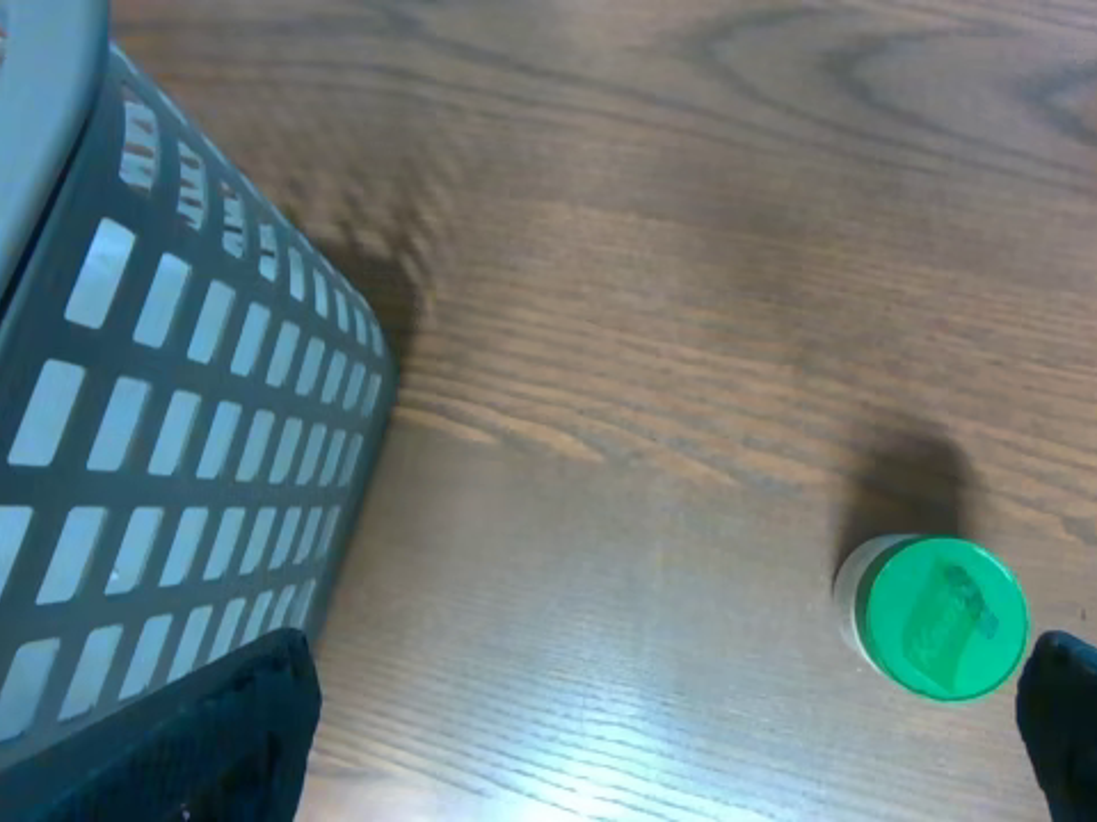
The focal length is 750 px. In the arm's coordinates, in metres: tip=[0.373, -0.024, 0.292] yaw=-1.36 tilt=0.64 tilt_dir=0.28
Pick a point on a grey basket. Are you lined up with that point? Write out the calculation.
Grey basket: at (161, 375)
Where the gripper would land if it went straight down: (684, 580)
Gap right in the picture ≈ -0.145 m
Gap up in the picture ≈ 0.062 m
Picture right, in the arm's axes = (cos(yaw), sin(yaw)) = (cos(-1.36), sin(-1.36)) = (0.209, -0.978)
Picture up, in the arm's axes = (-sin(yaw), cos(yaw)) = (0.978, 0.209)
Move = gap right × picture right + gap up × picture up = -0.145 × (0.209, -0.978) + 0.062 × (0.978, 0.209) = (0.030, 0.155) m
New position = tip + move = (0.373, -0.024) + (0.030, 0.155) = (0.403, 0.131) m
Distance to move = √(0.030² + 0.155²) = 0.158 m
Lined up (within 0.02 m)? 0.158 ≥ 0.02, so no
